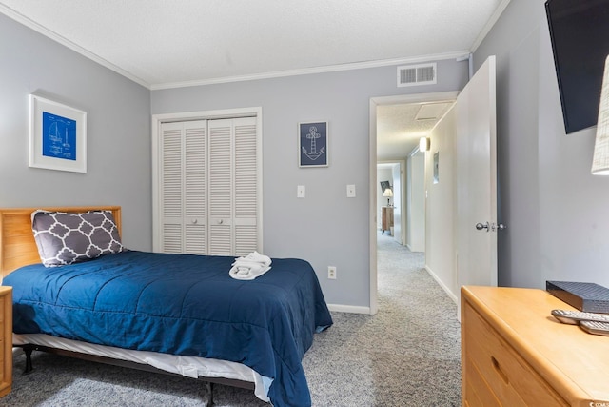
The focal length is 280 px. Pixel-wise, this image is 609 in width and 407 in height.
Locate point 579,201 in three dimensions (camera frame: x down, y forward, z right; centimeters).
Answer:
(-1, 125, 123)

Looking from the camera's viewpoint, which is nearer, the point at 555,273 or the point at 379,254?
the point at 555,273

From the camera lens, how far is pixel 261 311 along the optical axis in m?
1.42

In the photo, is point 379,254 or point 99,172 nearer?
point 99,172

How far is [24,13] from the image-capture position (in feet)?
6.77

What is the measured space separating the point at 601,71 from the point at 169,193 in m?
3.58

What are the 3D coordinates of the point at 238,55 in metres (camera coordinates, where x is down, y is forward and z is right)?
(-1.40, 2.65, -0.63)

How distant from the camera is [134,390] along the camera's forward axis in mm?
1669

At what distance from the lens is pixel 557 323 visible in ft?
2.81

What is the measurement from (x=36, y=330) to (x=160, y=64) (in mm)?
2437

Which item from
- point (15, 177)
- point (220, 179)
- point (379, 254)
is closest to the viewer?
point (15, 177)

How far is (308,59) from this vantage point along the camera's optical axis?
273cm

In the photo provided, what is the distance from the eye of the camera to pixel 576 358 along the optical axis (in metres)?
0.66

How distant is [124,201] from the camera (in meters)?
3.00

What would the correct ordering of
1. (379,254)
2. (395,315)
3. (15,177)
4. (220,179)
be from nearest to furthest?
(15,177) → (395,315) → (220,179) → (379,254)

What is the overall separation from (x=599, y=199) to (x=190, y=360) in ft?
6.77

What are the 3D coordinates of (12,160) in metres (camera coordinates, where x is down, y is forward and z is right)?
(-0.31, 2.06, -2.14)

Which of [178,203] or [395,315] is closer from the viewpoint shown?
[395,315]

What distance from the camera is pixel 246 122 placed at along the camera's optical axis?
10.3ft

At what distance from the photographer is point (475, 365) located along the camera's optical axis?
3.59 feet

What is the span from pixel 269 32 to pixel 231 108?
3.36ft

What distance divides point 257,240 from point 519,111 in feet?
8.16

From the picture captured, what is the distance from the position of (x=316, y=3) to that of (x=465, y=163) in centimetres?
170
